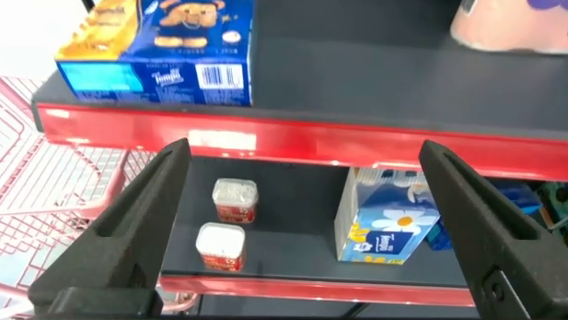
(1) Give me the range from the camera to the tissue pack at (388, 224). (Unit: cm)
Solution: 50.6 cm
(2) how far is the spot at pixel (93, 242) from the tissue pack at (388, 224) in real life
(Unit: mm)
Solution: 494 mm
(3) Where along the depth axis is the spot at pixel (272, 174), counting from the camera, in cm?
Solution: 76.0 cm
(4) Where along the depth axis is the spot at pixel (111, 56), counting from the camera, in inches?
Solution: 9.3 in
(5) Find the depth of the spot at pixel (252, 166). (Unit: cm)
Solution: 77.5 cm
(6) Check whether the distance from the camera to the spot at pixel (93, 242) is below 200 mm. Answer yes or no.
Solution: yes
